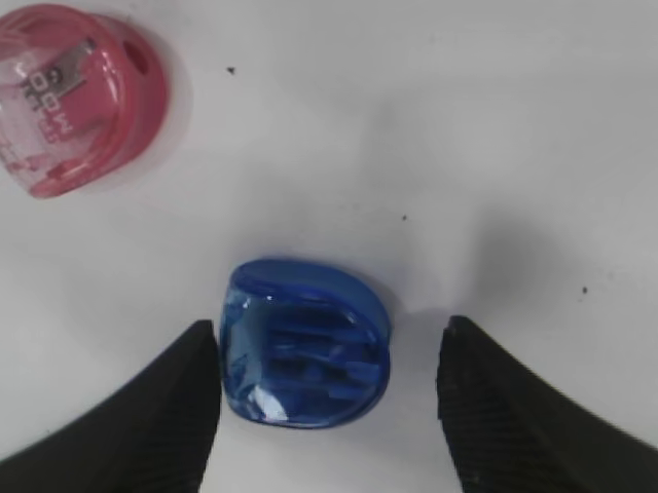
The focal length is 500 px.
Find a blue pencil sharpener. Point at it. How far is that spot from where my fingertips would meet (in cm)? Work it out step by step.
Where the fingertips would meet: pixel (326, 332), depth ≈ 12.1 cm
Blue pencil sharpener: pixel (305, 344), depth ≈ 11.4 cm
Ahead = object depth − fingertip depth = 11.4 − 12.1 = -0.7 cm
Right of the fingertips ≈ -0.4 cm
Down from the fingertips ≈ 0.1 cm
Distance = √(ahead² + right² + down²) = √((-0.7)² + (-0.4)² + 0.1²) = 0.8 cm
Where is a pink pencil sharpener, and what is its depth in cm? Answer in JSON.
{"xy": [77, 98], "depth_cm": 10.6}
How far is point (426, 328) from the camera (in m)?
0.125
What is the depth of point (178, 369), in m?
0.093
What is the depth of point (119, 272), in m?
0.132
